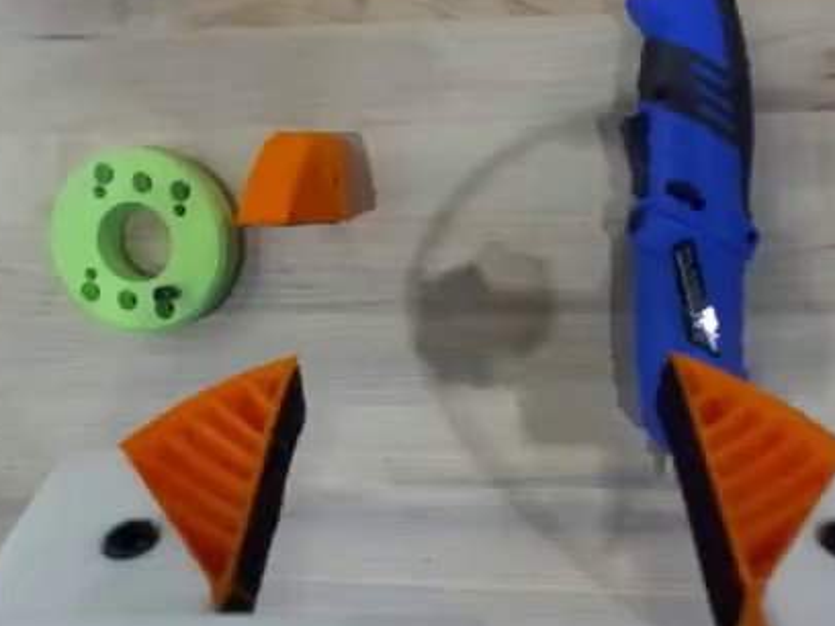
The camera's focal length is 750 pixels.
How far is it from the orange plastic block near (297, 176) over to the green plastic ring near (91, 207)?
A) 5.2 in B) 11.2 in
A
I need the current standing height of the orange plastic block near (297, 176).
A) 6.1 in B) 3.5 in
B
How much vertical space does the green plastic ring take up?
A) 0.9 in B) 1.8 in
A
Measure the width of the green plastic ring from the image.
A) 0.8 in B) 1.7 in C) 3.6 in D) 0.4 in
C
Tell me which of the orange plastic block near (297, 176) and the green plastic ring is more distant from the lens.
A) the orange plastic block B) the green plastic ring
B
